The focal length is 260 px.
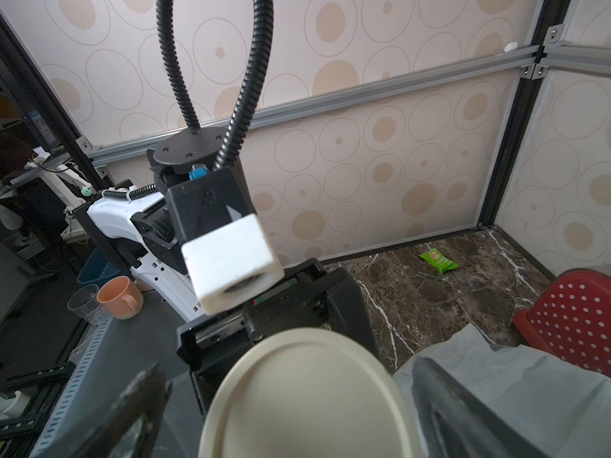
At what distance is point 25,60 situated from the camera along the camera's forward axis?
0.439 m

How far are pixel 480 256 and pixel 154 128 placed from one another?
0.875 meters

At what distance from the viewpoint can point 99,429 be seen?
0.200 feet

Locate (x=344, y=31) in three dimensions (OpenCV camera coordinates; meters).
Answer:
(0.075, -0.366, 0.513)

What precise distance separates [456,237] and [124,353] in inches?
38.54

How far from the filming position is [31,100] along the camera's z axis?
46.3 centimetres

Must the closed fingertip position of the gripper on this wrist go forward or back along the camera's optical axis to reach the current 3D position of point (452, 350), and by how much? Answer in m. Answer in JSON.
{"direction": "forward", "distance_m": 0.177}

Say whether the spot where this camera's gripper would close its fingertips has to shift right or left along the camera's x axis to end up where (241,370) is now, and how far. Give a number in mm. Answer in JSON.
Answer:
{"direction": "left", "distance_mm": 18}

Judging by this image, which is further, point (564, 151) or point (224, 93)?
point (564, 151)

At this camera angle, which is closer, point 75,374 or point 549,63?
point 549,63

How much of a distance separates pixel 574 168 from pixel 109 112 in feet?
3.298

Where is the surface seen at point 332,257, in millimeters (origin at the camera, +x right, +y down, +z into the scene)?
(88, 88, 871)

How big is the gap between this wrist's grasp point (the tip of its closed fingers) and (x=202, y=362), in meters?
0.078

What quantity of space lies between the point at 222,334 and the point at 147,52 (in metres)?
0.560

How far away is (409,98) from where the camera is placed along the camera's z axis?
0.613 meters

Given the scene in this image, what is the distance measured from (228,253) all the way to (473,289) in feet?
2.382

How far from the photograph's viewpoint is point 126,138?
553 mm

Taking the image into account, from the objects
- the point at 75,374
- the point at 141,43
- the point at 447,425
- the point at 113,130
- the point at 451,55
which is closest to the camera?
the point at 447,425

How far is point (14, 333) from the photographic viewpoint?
68.47 inches

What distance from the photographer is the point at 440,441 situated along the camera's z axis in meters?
0.084

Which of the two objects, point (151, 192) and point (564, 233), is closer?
point (151, 192)

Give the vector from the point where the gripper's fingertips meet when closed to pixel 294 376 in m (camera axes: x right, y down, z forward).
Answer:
(0.002, 0.001, 0.000)

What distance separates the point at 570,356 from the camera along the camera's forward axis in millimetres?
469

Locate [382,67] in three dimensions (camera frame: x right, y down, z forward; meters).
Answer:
(0.163, -0.325, 0.565)

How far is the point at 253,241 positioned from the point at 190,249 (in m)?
0.022

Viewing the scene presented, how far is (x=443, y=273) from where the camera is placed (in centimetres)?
70.3

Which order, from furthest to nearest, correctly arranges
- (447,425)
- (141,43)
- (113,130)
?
(113,130) > (141,43) > (447,425)
